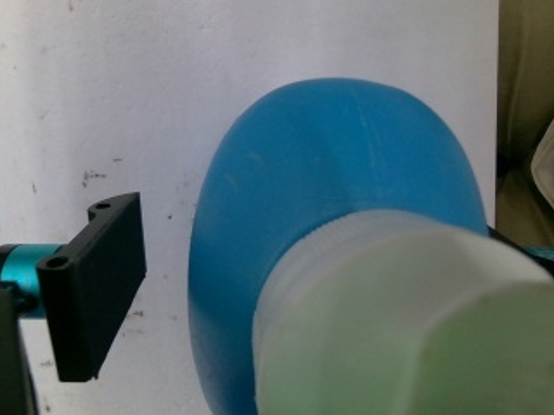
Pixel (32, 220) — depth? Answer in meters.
It's 0.21 meters away.
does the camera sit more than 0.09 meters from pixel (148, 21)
yes
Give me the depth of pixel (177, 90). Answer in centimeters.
Close to 21 centimeters.
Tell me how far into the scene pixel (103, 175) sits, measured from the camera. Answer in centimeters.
Roughly 21 centimeters.
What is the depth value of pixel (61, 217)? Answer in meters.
0.21 meters.
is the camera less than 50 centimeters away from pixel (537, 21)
yes
